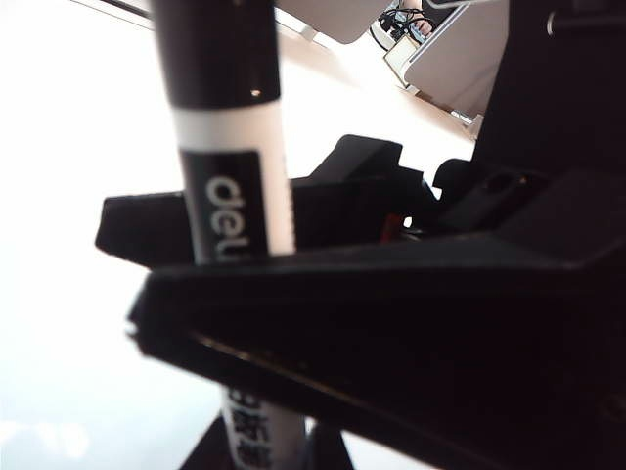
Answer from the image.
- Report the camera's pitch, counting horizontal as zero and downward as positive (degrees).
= 30
